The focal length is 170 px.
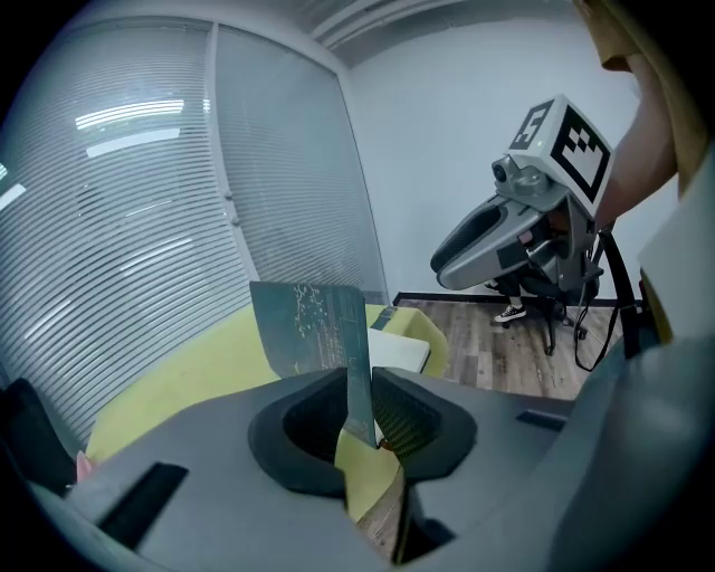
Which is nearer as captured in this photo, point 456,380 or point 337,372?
point 337,372

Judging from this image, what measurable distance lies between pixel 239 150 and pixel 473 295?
193.7 cm

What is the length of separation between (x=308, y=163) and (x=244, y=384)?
39.76 inches

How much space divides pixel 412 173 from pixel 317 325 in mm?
1433

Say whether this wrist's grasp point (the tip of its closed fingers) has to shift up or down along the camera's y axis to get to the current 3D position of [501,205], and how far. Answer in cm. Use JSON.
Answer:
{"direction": "up", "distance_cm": 13.2}

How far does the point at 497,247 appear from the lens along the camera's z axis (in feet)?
0.333

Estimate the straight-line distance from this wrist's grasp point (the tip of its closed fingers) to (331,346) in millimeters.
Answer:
30

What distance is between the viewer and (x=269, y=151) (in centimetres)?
60.1

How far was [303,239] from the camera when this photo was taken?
2.643ft

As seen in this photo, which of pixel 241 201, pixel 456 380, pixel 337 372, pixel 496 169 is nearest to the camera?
pixel 337 372

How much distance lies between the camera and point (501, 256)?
102mm

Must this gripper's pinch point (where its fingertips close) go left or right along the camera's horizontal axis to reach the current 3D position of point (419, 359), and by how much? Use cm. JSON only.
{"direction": "right", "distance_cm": 7.0}

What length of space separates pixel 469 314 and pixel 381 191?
127.9cm

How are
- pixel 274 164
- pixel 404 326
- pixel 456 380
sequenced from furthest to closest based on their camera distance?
pixel 456 380 → pixel 274 164 → pixel 404 326

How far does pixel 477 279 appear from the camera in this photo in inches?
4.76

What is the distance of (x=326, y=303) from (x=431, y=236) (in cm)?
141.5

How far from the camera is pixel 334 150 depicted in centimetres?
93.3

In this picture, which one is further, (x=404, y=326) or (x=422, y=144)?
(x=422, y=144)

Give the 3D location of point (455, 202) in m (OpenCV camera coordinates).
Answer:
(0.752, -0.643, 1.119)

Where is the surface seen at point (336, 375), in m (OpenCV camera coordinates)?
(-0.012, 0.052, 0.090)

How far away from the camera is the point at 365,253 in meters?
1.263

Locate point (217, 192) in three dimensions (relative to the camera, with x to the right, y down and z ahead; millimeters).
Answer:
(-510, -338, 458)

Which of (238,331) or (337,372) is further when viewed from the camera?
(238,331)

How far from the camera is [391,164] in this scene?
3.772ft

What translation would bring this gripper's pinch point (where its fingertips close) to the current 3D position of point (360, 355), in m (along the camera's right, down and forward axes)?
(-0.006, -0.008, -0.005)

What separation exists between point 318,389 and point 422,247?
58.01 inches

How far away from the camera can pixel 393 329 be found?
0.275 metres
